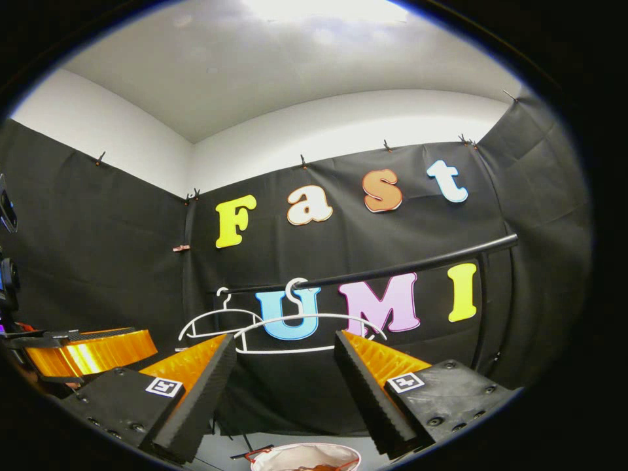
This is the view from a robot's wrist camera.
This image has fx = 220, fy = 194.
Relative to the camera, the surface at (x=240, y=141) sits at a depth of 182.7cm.
Along the camera's viewing axis, the rail @ (x=417, y=265) is 33.8cm out.
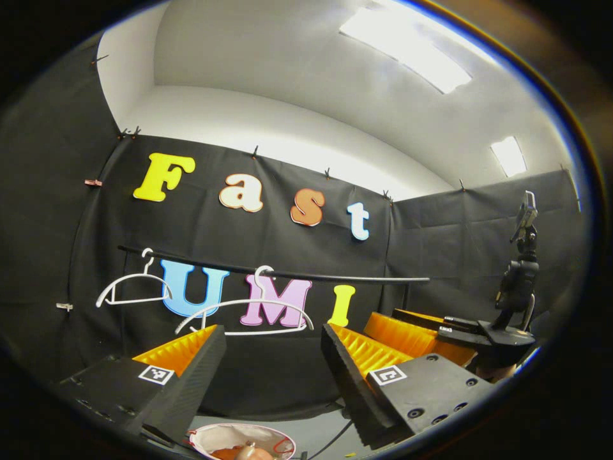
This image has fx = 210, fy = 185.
Relative to the camera, the surface at (x=202, y=117) sits at a depth of 155.6cm.
Along the camera's viewing axis, the black rail @ (x=312, y=276) is 45.0cm out.
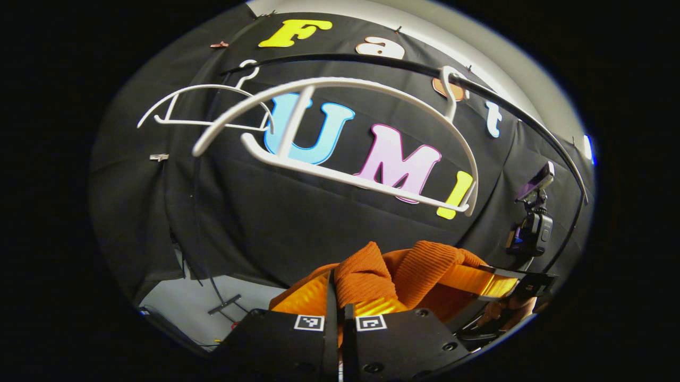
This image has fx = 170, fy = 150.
Relative to the camera, the surface at (x=267, y=298) sits at a depth of 74.4cm.
Along the camera's viewing axis, the orange ribbed knit garment @ (x=366, y=270) is 11.0cm out.
